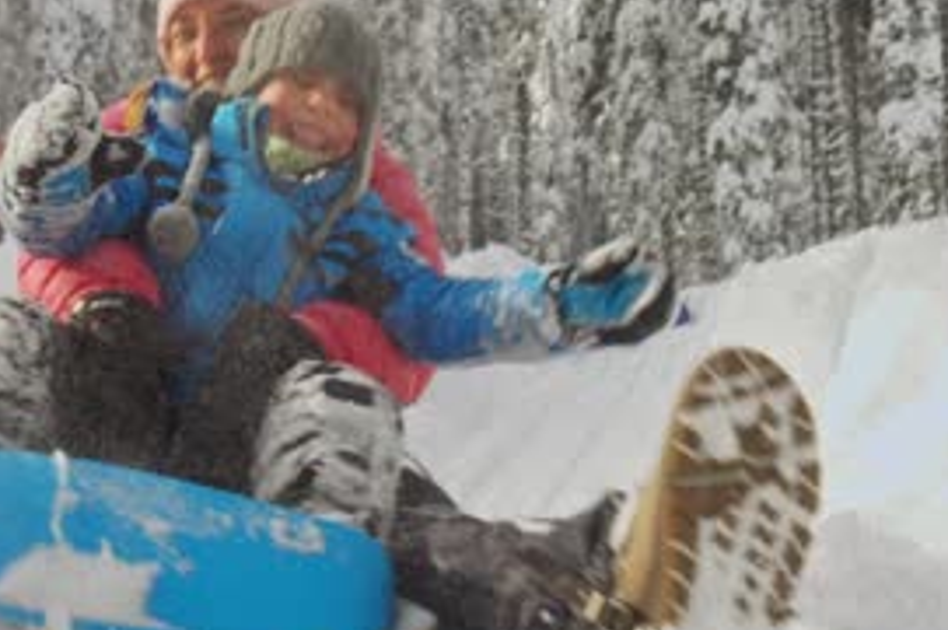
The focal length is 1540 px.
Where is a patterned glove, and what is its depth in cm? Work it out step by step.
Position in the image: (57, 169)
Opposite edges: (19, 243), (96, 99)
Apparent size = √((96 - 19)² + (243 - 99)²) = 163 px
Physical size ≈ 21.6 cm
Distance = focal length × physical size / apparent size = 1540 × 21.6 / 163 = 204.1 cm
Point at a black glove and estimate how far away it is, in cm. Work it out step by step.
Position in the image: (113, 379)
Opposite edges: (113, 295), (113, 463)
Apparent size = 463 - 295 = 168 px
Physical size ≈ 22.4 cm
Distance = focal length × physical size / apparent size = 1540 × 22.4 / 168 = 205.3 cm
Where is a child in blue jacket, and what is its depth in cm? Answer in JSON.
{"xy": [271, 250], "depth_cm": 224.6}
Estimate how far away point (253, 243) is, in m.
2.241
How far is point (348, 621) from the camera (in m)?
1.518
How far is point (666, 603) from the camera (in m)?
1.391
